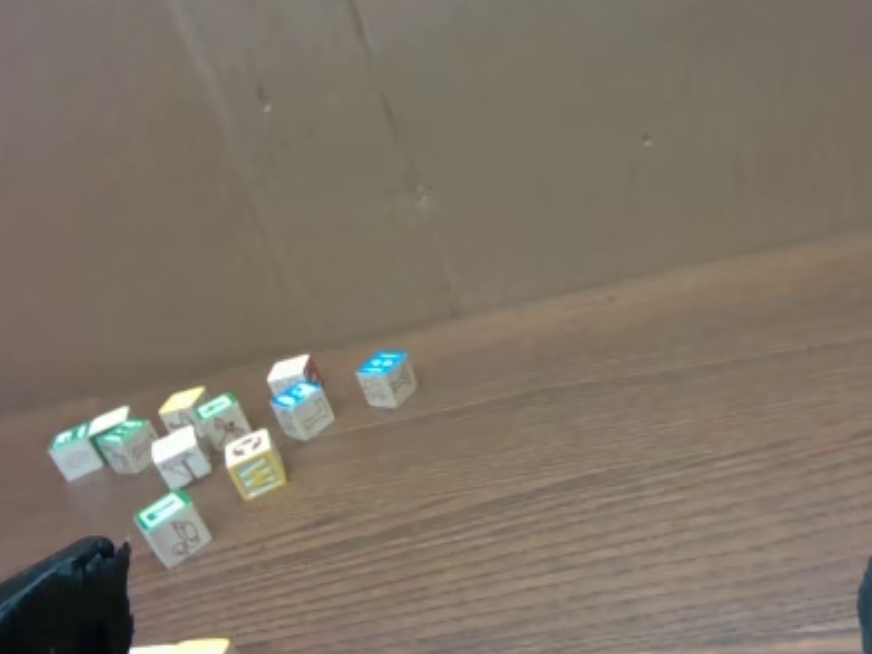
How big is the sideways gap from the hand to the soccer-ball block @ (172, 527), and which way? No need to be exact.
left 209 mm
What is the forward (approach-axis) distance from the jaw tips to the soccer-ball block @ (172, 527)? No need to be exact.
roughly 269 mm
